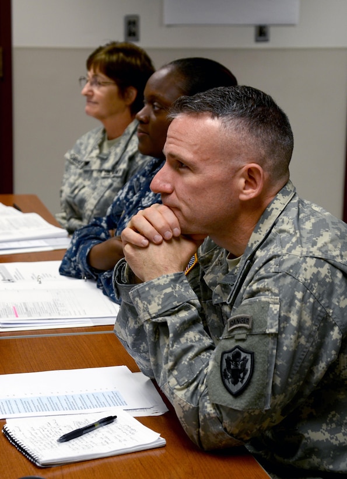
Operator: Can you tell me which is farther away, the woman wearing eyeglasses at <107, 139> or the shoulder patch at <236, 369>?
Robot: the woman wearing eyeglasses
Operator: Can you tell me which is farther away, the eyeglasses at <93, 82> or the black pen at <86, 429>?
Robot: the eyeglasses
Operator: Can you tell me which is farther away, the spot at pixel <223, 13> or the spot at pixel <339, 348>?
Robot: the spot at pixel <223, 13>
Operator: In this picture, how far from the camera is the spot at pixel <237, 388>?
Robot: 1.51 m
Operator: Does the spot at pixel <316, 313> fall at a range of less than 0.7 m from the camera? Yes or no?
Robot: no
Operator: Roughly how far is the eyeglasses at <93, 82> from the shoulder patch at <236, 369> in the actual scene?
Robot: 2.15 m
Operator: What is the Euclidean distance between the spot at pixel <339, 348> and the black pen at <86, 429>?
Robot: 0.42 m
